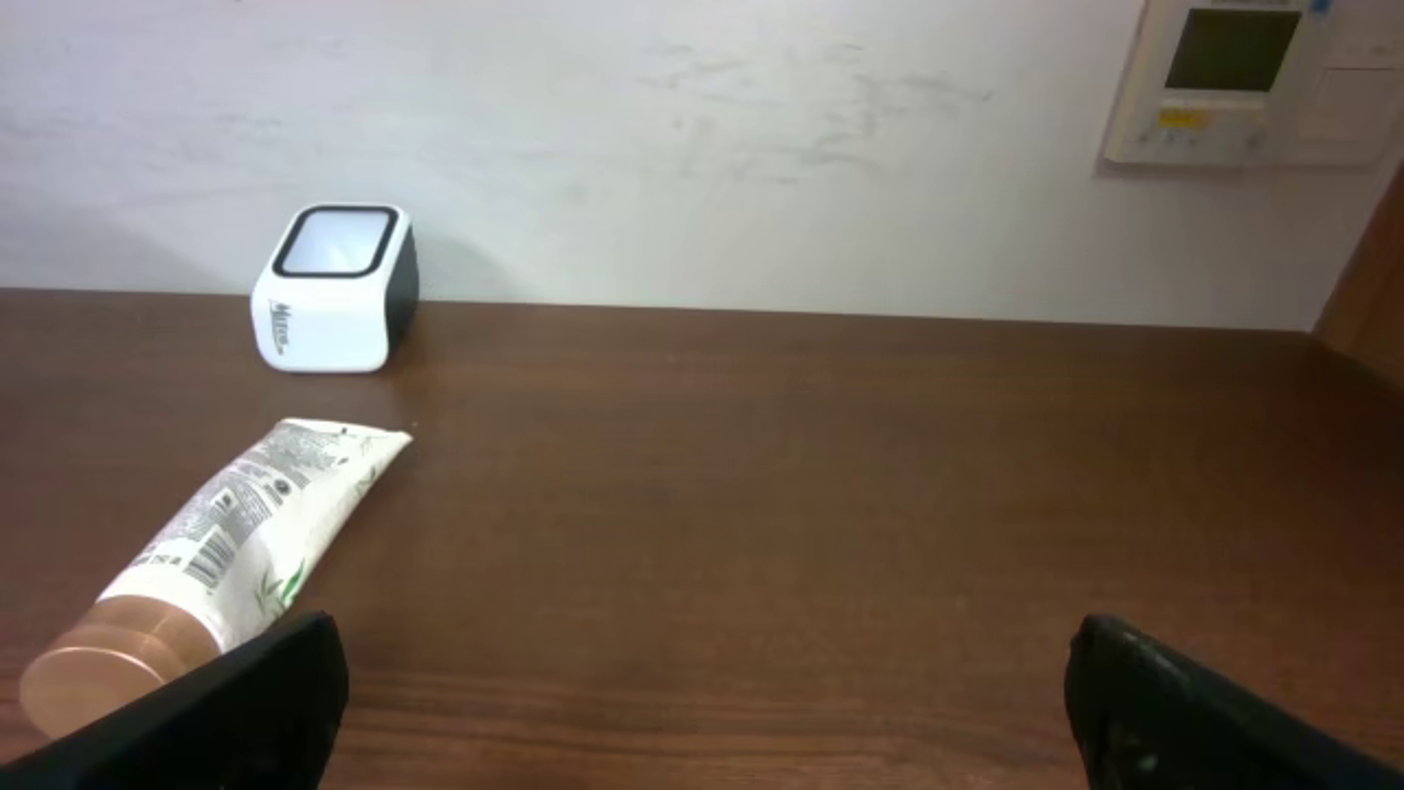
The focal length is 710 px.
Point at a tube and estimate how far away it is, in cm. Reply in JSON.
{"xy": [211, 580], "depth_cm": 26.1}
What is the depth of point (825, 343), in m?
0.586
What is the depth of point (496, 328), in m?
0.585
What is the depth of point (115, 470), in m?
0.398
